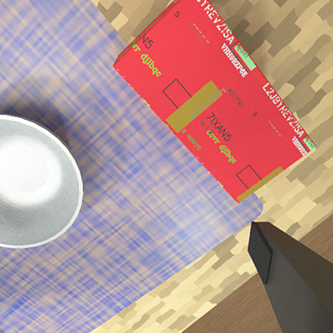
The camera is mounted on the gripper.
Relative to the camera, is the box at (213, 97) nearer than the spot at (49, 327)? yes
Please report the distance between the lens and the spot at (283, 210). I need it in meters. 0.362
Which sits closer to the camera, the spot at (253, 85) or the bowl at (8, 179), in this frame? spot at (253, 85)
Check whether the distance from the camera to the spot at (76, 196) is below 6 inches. no
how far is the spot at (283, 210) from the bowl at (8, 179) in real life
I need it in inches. 11.5
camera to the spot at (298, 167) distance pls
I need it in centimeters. 34.3
